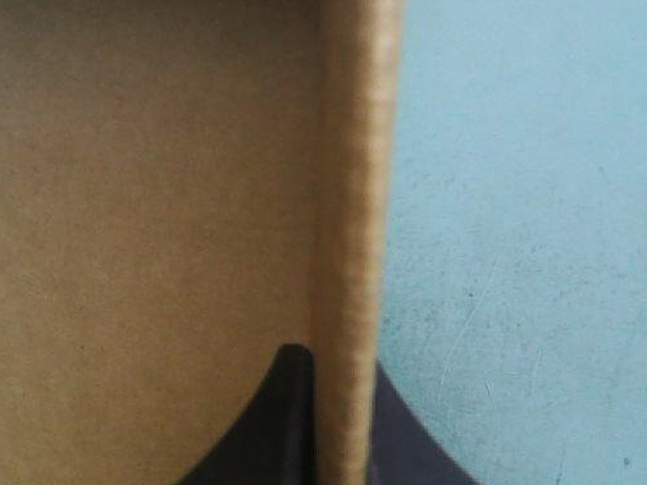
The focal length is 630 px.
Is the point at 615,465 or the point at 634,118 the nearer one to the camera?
the point at 615,465

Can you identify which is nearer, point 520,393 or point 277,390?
point 277,390

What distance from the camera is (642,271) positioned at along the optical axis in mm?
375

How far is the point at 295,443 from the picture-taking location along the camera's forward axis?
0.086 m

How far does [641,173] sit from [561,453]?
0.178m

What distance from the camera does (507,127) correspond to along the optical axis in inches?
16.24

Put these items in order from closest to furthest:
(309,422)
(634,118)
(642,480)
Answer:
(309,422), (642,480), (634,118)

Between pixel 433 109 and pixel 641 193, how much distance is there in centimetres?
13.8

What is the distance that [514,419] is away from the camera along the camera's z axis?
35.4cm

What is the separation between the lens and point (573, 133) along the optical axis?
408mm

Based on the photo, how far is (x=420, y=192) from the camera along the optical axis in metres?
0.402

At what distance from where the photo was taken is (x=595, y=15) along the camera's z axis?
43.4cm

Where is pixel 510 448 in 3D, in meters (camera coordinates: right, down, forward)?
(0.101, 0.111, 0.349)

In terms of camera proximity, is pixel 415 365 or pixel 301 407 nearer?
pixel 301 407

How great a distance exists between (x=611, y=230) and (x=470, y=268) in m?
0.087

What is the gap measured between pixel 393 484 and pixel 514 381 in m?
0.305

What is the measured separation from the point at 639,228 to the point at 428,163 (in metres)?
0.131

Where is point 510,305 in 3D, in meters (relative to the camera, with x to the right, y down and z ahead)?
(0.110, 0.037, 0.375)

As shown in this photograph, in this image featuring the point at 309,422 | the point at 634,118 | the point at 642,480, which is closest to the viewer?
the point at 309,422

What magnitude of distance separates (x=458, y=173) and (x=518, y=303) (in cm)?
9.0

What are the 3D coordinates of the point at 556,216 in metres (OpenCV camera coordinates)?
(0.143, -0.016, 0.390)

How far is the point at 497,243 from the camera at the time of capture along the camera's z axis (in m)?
0.387

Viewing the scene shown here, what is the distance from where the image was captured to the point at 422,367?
0.366m
